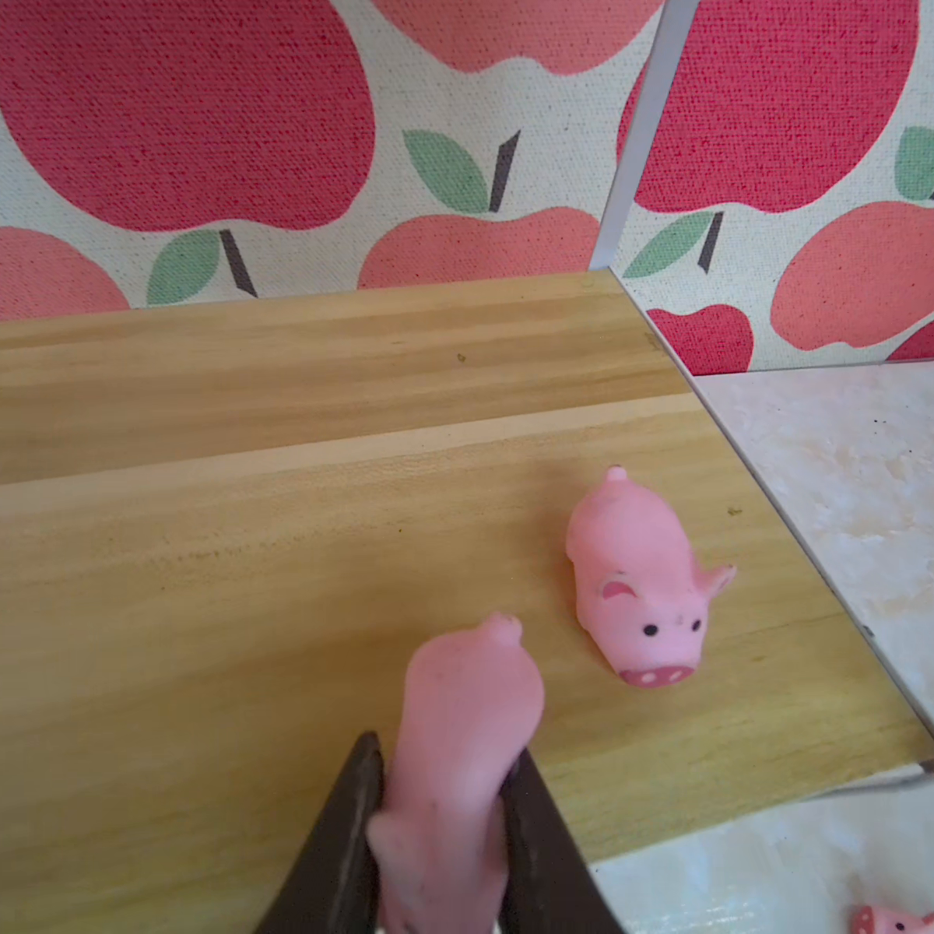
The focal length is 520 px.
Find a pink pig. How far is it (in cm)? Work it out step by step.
Position in the image: (645, 591)
Endpoints: (591, 633), (684, 534)
Apparent size = sqrt((684 - 591)**2 + (633 - 534)**2) = 136 px
Actual size ~ 3.2 cm
Distance from the camera = focal length * actual size / apparent size = 520 * 3.2 / 136 = 12.2 cm
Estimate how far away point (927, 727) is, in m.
0.131
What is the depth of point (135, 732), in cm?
11.9
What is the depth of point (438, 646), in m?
0.091
